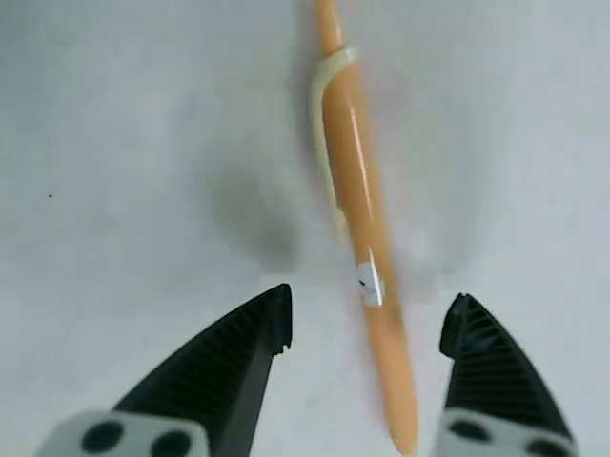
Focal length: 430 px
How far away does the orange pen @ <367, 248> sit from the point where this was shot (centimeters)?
15.8 cm
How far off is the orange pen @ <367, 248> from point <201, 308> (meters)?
0.072 m
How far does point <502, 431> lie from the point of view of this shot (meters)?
0.076 m
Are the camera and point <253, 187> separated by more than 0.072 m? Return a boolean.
True
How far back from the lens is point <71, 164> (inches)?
6.0 in
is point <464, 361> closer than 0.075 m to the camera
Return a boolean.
False
